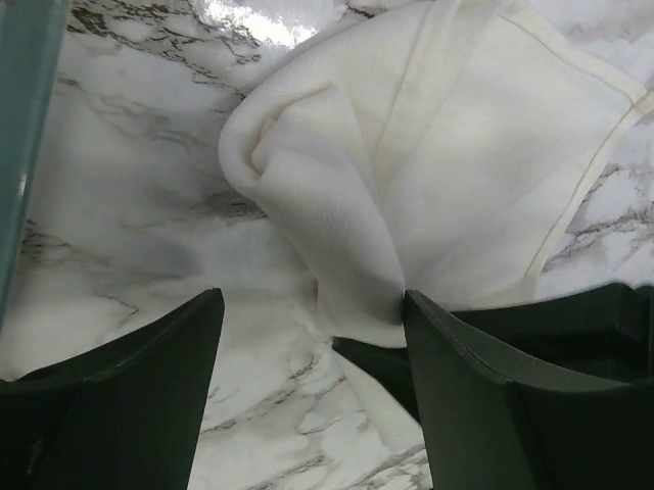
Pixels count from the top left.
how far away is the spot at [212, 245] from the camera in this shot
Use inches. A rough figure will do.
6 inches

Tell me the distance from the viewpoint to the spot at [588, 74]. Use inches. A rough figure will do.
8 inches

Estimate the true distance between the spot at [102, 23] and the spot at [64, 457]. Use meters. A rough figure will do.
0.11 meters

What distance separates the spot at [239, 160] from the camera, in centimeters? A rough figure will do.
14 centimeters

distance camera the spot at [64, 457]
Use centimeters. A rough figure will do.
6 centimeters

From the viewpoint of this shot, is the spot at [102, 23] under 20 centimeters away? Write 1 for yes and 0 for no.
1

